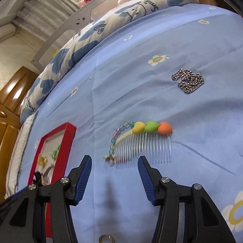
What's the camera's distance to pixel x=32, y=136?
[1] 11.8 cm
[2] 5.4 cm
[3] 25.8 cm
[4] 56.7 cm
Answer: 4
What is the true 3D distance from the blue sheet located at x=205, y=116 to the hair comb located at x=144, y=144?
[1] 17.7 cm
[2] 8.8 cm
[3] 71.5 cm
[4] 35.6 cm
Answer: 2
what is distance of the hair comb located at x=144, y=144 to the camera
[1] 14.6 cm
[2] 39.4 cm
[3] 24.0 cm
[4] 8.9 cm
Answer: 1
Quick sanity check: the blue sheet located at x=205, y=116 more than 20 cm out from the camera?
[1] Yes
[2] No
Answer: 2
